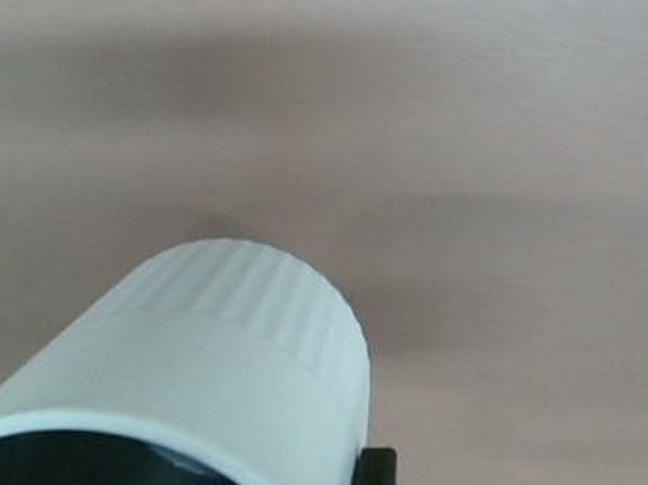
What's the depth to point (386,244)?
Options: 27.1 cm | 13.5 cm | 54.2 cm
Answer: 27.1 cm
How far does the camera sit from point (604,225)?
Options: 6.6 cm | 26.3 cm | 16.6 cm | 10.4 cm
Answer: 26.3 cm
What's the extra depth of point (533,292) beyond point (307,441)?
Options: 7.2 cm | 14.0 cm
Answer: 14.0 cm
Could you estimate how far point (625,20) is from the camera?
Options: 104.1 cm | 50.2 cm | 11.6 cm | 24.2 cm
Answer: 24.2 cm
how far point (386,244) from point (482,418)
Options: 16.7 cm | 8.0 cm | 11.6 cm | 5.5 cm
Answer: 8.0 cm
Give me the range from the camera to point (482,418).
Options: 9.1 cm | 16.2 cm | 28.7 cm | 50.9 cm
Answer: 28.7 cm
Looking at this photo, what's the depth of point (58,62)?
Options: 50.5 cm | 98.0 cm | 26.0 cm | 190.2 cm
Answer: 26.0 cm
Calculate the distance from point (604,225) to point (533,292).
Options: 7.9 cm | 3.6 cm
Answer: 3.6 cm
